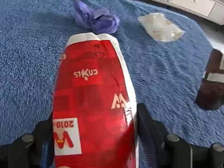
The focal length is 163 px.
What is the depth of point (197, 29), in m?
0.421
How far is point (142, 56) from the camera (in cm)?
27.4
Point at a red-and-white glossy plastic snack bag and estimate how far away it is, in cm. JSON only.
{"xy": [95, 119], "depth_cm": 8.4}
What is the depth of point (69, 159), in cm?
7.1
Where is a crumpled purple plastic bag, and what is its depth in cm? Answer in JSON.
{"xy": [96, 18], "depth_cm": 27.2}
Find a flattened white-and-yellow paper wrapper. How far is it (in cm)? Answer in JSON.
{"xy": [161, 26], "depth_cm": 31.0}
